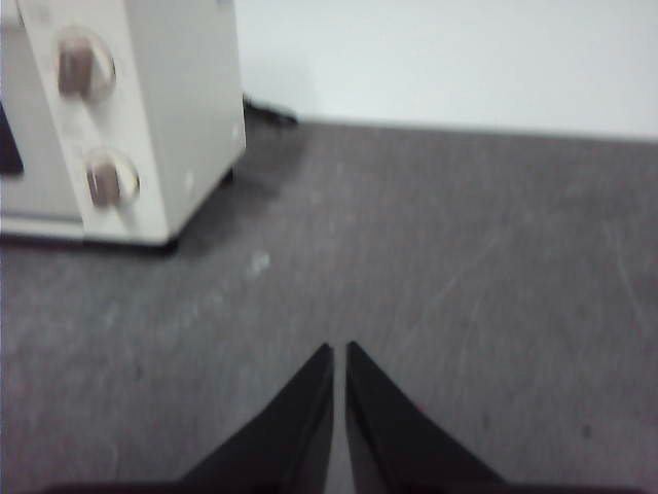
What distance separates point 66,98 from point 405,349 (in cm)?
26.1

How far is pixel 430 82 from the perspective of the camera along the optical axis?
0.648m

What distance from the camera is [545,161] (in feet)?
1.942

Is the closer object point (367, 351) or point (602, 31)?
point (367, 351)

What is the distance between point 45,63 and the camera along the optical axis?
10.85 inches

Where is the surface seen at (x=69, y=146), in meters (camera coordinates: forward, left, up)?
(0.303, 0.174, 0.064)

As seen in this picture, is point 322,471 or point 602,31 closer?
point 322,471

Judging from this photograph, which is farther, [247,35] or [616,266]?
[247,35]

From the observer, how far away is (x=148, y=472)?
22.0 centimetres

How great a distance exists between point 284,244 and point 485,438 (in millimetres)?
221

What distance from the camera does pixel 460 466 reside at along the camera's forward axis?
69mm

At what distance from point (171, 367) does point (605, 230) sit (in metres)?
0.397

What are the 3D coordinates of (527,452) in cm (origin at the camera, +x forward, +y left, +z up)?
(23.7, -9.7, -10.5)

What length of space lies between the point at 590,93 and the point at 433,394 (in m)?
0.550

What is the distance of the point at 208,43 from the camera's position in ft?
1.213

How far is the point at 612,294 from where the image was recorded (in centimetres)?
35.4

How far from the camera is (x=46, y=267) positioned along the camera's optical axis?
0.352 m
